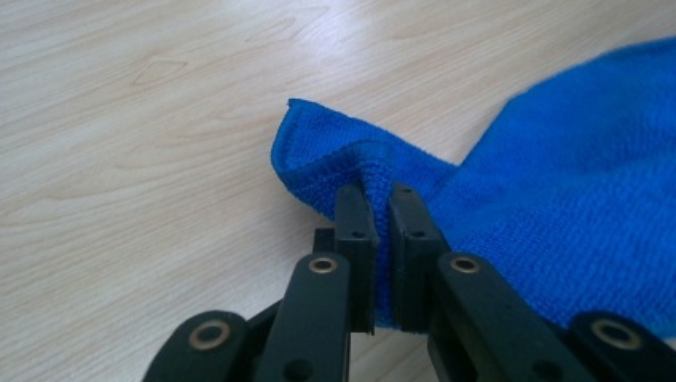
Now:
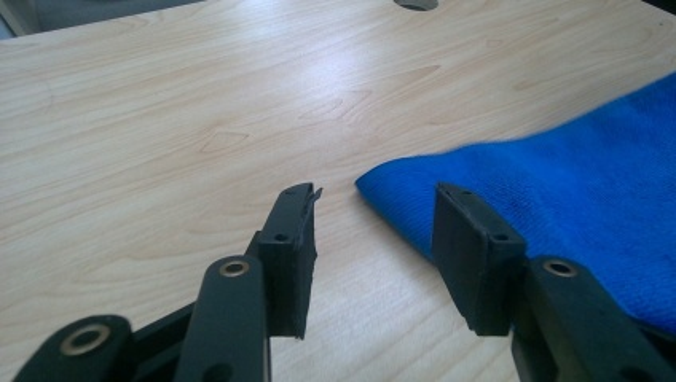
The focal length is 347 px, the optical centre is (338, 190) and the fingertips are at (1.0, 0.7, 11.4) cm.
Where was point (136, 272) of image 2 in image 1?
[57, 213]
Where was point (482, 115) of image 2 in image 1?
[456, 25]
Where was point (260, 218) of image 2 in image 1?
[196, 149]
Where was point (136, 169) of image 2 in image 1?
[61, 106]
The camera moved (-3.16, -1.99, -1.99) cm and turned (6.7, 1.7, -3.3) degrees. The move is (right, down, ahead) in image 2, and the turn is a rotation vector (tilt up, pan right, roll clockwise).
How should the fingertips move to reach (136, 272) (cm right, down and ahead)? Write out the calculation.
In image 1: (57, 213)
Lens distortion: small
With the camera's turn undone = (57, 213) rotated by (-6.7, -1.7, 3.3) degrees = (34, 238)
Disparity in x = 34 - 136 = -102 px
Pixels from centre = 34 - 338 = -304 px
Depth = (focal length · move right - pixels from centre · move ahead) / disparity = (347 · (-3.16) - (-304) · (-1.99)) / (-102) = (-1096.52 - 604.96) / (-102) = -1701.48 / (-102) = 16.7 cm
Right of the camera = (x - centre x) · depth / focal length = (136 - 338) · 16.7 / 347 = -9.7 cm
Down from the camera = (y - centre y) · depth / focal length = (272 - 190) · 16.7 / 347 = 3.9 cm
From the fingertips = (right, down, depth) - fingertips = (-9.7, 3.9, 16.7) - (1.0, 0.7, 11.4) = (-10.7, 3.2, 5.3) cm
Between the fingers? no
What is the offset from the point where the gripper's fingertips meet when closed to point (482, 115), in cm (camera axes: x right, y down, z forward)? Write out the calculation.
In image 1: (456, 25)
Lens distortion: small
With the camera's turn undone = (456, 25) rotated by (-6.7, -1.7, 3.3) degrees = (447, 80)
Disparity in x = 447 - 482 = -35 px
Pixels from centre = 447 - 338 = 109 px
Depth = (focal length · move right - pixels from centre · move ahead) / disparity = (347 · (-3.16) - 109 · (-1.99)) / (-35) = (-1096.52 - (-216.91)) / (-35) = -879.61 / (-35) = 25.1 cm
Right of the camera = (x - centre x) · depth / focal length = (482 - 338) · 25.1 / 347 = 10.4 cm
Down from the camera = (y - centre y) · depth / focal length = (115 - 190) · 25.1 / 347 = -5.4 cm
From the fingertips = (right, down, depth) - fingertips = (10.4, -5.4, 25.1) - (1.0, 0.7, 11.4) = (9.4, -6.1, 13.7) cm
Between the fingers? no
